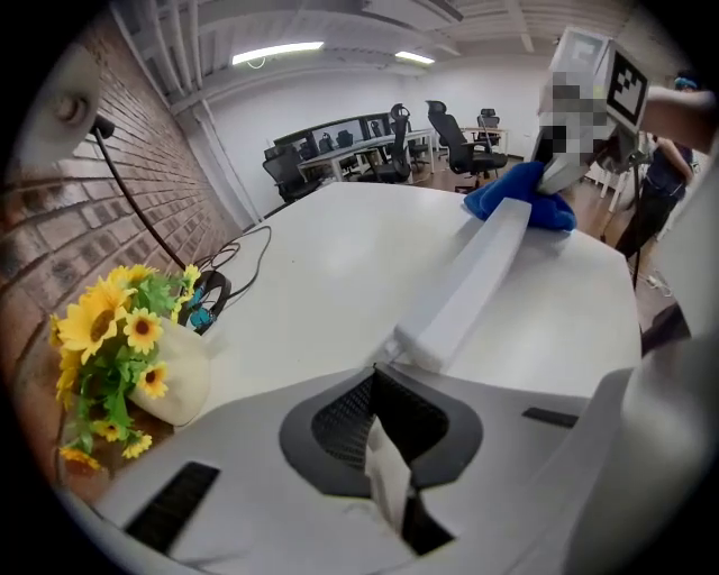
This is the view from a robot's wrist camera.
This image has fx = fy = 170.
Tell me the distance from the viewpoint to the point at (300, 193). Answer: Estimated at 207.4 cm.
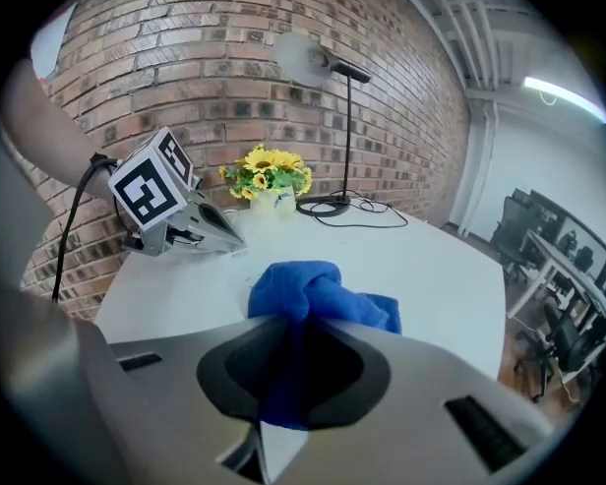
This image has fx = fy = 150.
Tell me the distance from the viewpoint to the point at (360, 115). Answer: Estimated at 45.8 cm.
